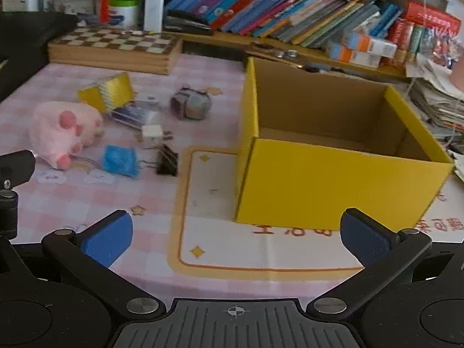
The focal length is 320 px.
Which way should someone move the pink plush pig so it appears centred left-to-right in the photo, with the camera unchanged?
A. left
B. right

B

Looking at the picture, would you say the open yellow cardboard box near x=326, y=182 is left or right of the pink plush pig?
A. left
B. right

B

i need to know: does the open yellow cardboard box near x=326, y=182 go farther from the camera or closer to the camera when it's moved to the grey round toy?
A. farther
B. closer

A

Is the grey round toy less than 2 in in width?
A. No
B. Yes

A

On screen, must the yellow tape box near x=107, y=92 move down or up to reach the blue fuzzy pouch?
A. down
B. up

A

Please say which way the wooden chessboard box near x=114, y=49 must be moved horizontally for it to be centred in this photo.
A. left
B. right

B

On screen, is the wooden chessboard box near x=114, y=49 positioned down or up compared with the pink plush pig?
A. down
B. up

B

